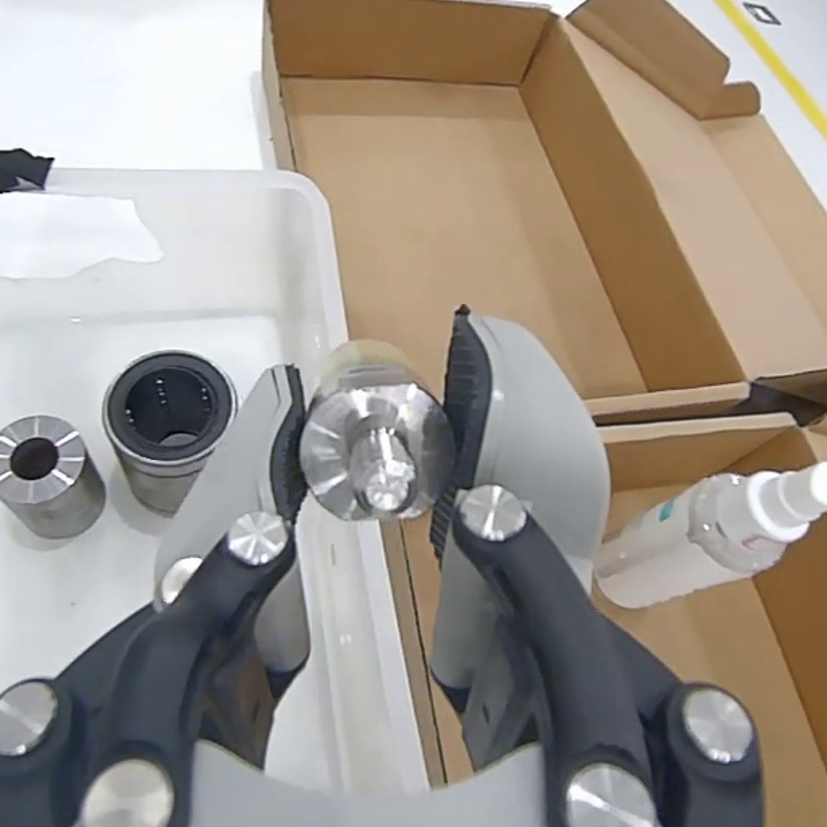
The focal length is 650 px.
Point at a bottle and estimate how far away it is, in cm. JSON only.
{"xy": [733, 526], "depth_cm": 23.9}
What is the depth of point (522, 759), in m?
0.063
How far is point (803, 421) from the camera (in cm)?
32.2
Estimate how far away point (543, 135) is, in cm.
48.8
